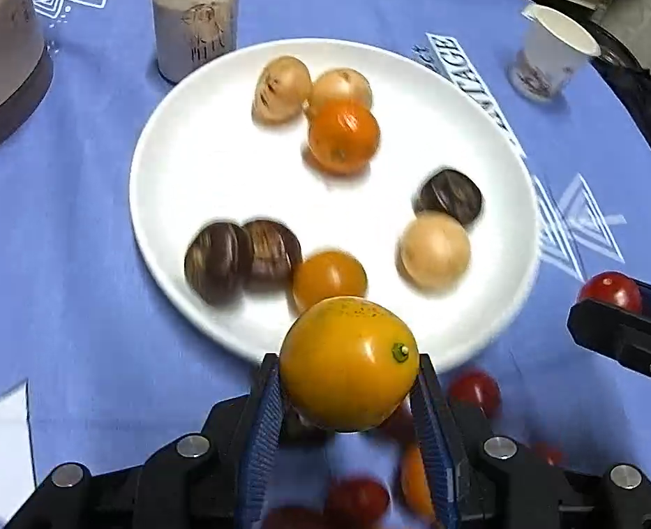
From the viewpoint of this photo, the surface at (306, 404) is 4.2 in away.
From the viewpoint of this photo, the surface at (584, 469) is 8.7 in away.
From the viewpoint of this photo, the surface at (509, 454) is 2.9 in away.
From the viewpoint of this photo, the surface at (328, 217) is 10.5 in away.
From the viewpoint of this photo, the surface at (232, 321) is 8.4 in away.
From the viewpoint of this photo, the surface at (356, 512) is 6.8 in away.
